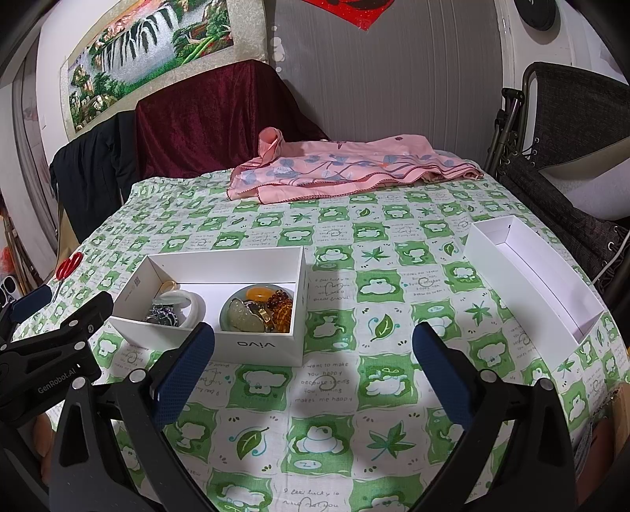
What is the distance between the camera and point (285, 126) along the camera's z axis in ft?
1.999

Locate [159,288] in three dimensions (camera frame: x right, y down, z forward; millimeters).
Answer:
(-185, 37, 249)

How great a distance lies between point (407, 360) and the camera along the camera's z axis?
0.164 meters

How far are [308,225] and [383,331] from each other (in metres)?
0.188

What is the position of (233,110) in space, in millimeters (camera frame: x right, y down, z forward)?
(-190, -353, 481)

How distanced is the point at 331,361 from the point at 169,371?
13.2 centimetres

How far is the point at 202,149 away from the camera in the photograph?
0.553 metres

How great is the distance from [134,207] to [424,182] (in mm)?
684

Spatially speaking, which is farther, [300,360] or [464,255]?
[464,255]

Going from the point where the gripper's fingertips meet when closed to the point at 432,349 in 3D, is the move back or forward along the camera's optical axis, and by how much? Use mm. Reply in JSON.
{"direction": "back", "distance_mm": 57}

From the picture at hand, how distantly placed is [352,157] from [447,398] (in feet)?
1.779

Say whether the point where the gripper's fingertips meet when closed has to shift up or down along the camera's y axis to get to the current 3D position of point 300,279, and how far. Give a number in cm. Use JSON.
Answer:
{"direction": "up", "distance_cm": 2.0}

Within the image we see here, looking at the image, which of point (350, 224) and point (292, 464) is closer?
point (292, 464)

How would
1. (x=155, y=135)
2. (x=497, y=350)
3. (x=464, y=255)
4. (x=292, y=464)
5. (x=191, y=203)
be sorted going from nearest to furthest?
(x=292, y=464), (x=497, y=350), (x=464, y=255), (x=191, y=203), (x=155, y=135)

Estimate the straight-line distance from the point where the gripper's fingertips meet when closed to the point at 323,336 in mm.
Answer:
69

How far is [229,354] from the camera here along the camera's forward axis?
0.166 metres

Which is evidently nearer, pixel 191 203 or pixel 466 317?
pixel 466 317

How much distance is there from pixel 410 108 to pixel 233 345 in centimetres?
78.8

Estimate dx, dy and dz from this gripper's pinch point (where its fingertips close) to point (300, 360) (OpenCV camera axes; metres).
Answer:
(-0.010, 0.038, 0.037)

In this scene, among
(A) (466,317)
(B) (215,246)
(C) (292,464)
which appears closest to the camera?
(C) (292,464)

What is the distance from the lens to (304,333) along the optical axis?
0.196 m

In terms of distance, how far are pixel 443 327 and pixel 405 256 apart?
0.100m

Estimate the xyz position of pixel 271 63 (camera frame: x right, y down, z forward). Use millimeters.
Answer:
(-128, -607, 568)

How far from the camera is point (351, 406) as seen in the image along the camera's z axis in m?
0.142

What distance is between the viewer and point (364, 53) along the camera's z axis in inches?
20.59

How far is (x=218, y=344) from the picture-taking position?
0.158m

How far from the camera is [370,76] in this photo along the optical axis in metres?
0.569
